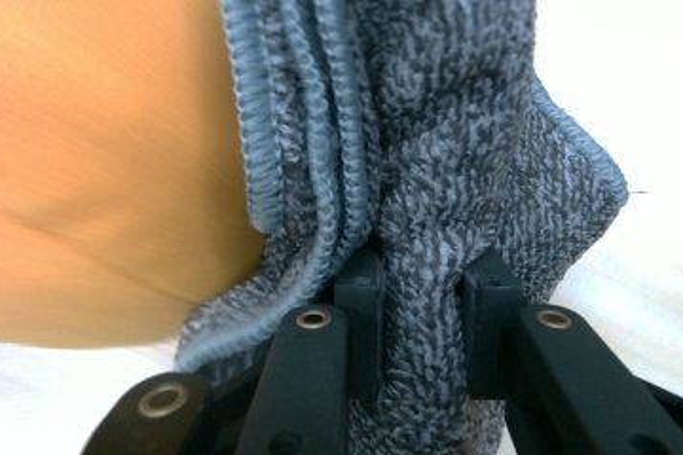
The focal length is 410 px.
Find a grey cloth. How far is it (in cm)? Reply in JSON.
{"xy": [480, 165], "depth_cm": 8.1}
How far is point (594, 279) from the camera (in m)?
0.148
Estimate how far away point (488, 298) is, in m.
0.073
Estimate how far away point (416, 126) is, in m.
0.079
